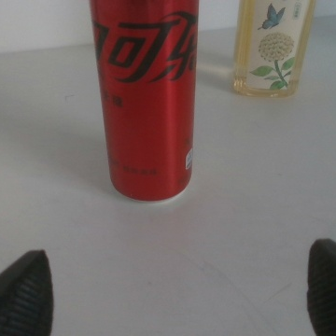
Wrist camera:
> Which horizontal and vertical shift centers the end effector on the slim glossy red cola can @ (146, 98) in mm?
left by 16 / up by 21
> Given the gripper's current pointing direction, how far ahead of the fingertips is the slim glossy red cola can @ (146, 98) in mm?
132
